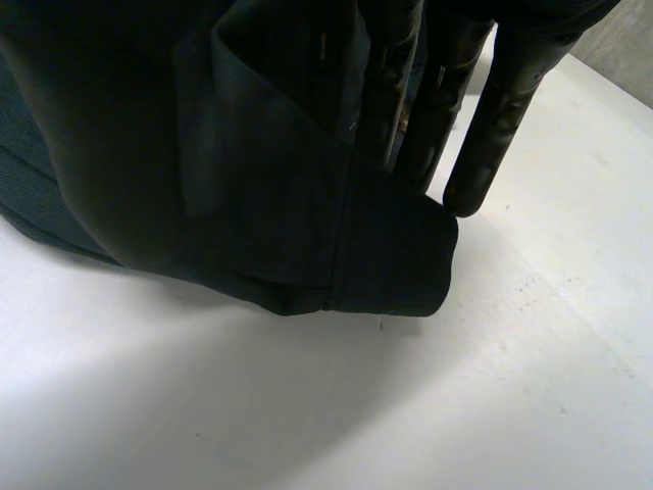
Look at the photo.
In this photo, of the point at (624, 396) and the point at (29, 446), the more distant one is the point at (624, 396).
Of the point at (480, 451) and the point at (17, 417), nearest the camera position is the point at (17, 417).
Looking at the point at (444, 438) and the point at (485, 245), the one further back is the point at (485, 245).
